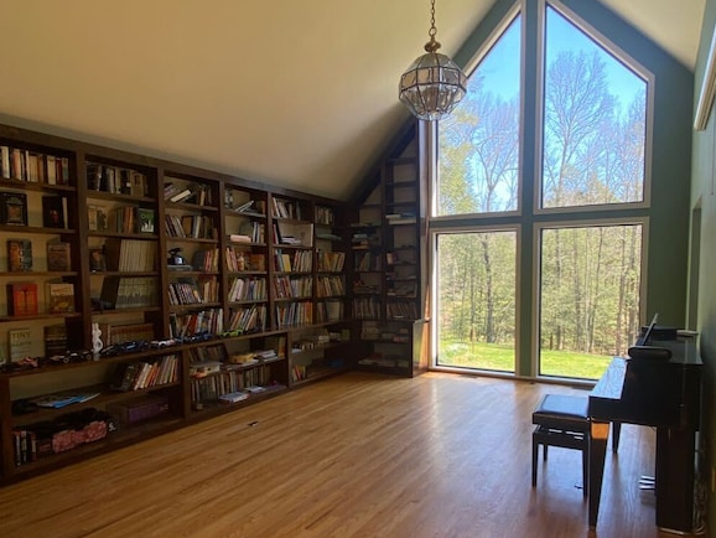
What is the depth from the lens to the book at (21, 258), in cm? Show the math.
Opposite edges: (19, 239), (19, 272)
Real size across the view ~ 24.2 cm
Size in the image = 272 - 239 = 33 px
Focal length ~ 490 px
Distance from the camera = focal length * real size / size in the image = 490 * 24.2 / 33 = 359.3 cm
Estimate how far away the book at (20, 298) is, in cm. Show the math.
Opposite edges: (22, 282), (22, 318)
Real size across the view ~ 26.2 cm
Size in the image = 318 - 282 = 36 px
Distance from the camera = focal length * real size / size in the image = 490 * 26.2 / 36 = 356.6 cm
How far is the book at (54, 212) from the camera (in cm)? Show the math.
Opposite edges: (54, 194), (54, 229)
Real size across the view ~ 25.8 cm
Size in the image = 229 - 194 = 35 px
Distance from the camera = focal length * real size / size in the image = 490 * 25.8 / 35 = 361.2 cm
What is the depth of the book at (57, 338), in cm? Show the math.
Opposite edges: (56, 325), (56, 355)
Real size across the view ~ 23.2 cm
Size in the image = 355 - 325 = 30 px
Distance from the camera = focal length * real size / size in the image = 490 * 23.2 / 30 = 378.9 cm
